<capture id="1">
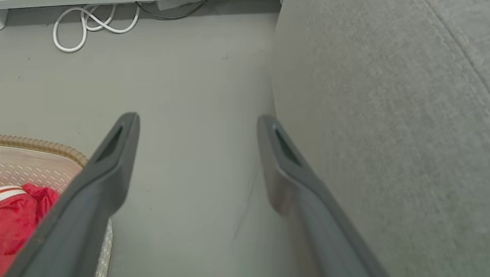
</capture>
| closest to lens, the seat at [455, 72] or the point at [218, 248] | The seat at [455, 72] |
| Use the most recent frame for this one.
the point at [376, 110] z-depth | 17.9 cm |
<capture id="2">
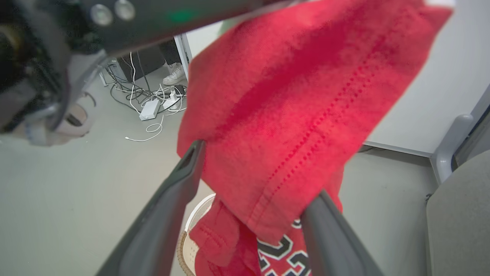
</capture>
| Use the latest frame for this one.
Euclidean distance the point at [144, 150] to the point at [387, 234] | 102.4 cm |
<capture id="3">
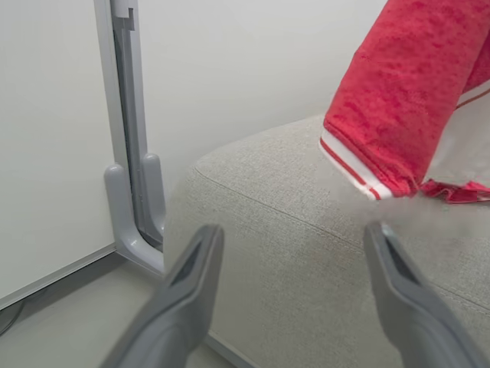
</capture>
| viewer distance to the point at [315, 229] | 38.1 cm |
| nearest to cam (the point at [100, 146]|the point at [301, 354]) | The point at [301, 354] |
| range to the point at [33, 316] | 71.9 cm |
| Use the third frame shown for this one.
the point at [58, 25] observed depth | 59.3 cm |
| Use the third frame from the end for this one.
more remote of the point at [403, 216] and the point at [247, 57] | The point at [247, 57] |
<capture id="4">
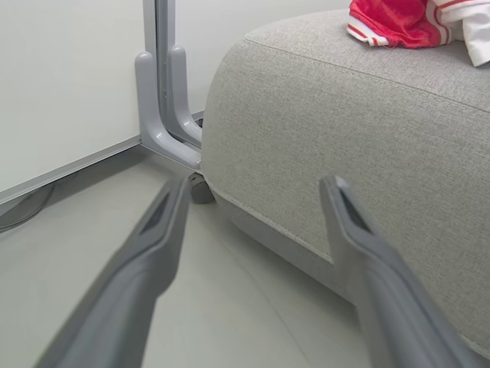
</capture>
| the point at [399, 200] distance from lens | 32.4 cm |
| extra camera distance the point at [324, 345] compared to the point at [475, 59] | 16.4 cm |
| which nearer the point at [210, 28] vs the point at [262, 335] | The point at [262, 335] |
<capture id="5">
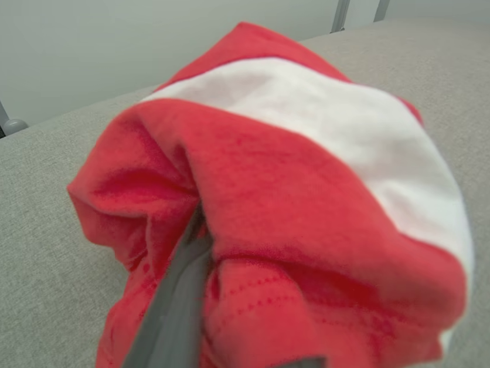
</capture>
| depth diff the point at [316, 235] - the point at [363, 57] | -33.6 cm |
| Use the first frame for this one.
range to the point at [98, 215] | 7.1 cm |
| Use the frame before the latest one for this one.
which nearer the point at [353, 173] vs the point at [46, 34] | The point at [353, 173] |
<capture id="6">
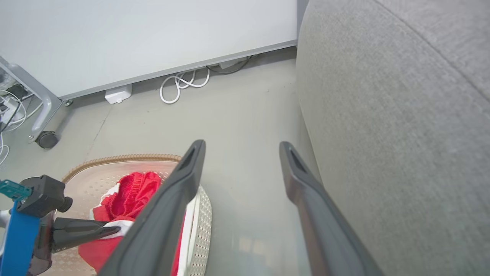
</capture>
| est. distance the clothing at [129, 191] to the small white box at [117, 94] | 53.7 cm |
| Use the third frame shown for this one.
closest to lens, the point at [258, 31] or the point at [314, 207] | The point at [314, 207] |
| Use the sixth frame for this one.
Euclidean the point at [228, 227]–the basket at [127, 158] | 24.4 cm |
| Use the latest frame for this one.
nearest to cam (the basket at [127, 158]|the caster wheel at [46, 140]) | The basket |
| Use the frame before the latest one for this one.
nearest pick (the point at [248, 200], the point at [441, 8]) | The point at [248, 200] |
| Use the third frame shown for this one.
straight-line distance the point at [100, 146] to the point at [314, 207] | 45.5 cm |
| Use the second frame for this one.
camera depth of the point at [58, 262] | 55.6 cm |
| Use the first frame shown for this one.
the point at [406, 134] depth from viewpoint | 15.9 cm |
